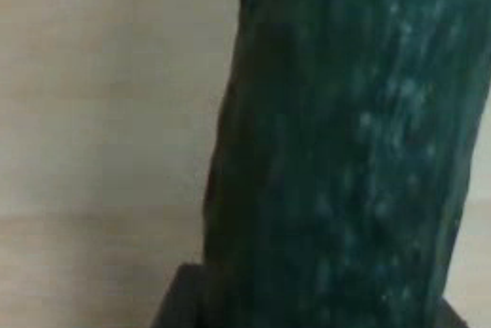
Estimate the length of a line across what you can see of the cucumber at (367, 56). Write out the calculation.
True span ≈ 3.1 cm
Endpoints: (240, 26), (488, 86)
Span in pixels = √((488 − 240)² + (86 − 26)²) = 255 px
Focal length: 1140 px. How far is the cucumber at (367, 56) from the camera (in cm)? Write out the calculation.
Distance = focal length × true span / span in pixels = 1140 × 3.1 / 255 = 13.9 cm
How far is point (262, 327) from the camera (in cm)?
14.3
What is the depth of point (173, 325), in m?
0.153
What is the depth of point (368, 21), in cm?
13.4
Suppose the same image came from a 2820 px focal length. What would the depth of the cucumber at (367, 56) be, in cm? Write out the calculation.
Distance = focal length × true span / span in pixels = 2820 × 3.1 / 255 = 34.3 cm
